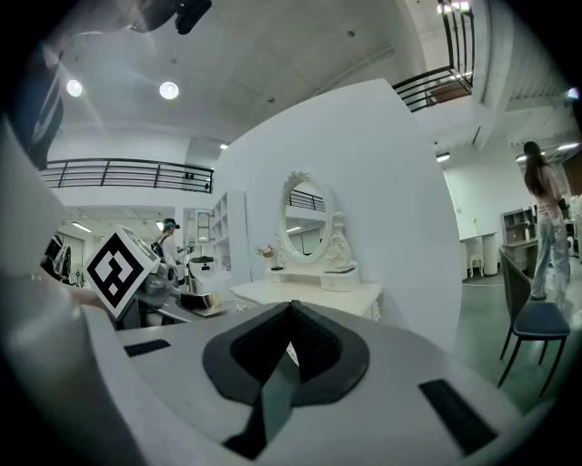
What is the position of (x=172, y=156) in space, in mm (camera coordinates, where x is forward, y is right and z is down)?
(3386, -4003, -2582)

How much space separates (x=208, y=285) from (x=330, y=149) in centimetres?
177.3

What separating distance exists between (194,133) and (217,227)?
4330 mm

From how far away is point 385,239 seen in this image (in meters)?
0.641

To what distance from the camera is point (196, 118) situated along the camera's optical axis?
10.453ft

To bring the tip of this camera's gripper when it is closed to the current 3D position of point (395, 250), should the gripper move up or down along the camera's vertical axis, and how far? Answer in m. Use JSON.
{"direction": "down", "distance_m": 0.037}

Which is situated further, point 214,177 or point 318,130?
point 214,177

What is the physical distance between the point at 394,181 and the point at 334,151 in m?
0.458

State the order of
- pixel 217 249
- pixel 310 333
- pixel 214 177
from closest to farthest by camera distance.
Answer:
pixel 310 333, pixel 217 249, pixel 214 177

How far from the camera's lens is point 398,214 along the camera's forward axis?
590mm

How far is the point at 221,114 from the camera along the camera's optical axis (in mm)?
3297

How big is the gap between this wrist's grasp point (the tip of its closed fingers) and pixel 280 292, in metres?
0.738

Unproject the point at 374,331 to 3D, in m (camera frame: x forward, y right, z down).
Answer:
(0.060, 0.046, 0.055)

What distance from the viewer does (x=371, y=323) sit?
0.069m

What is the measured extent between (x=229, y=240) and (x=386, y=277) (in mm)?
1589

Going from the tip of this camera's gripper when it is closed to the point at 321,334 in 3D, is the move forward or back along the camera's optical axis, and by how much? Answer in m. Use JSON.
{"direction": "back", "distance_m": 0.037}

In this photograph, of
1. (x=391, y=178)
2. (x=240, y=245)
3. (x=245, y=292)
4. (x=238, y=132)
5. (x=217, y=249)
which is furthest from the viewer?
(x=238, y=132)

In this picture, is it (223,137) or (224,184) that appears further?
(223,137)

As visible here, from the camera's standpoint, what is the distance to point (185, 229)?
116.77 inches

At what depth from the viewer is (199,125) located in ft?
11.118

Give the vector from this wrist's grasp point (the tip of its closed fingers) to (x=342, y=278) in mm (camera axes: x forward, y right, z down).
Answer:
(523, 253, 166)

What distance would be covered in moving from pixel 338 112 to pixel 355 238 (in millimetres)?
935

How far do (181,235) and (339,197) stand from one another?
3635 mm

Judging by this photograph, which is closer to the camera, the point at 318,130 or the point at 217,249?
the point at 318,130

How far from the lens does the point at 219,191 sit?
286.6cm

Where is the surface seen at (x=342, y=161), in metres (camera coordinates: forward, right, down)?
(0.813, 0.332, -0.469)

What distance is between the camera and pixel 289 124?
119.1cm
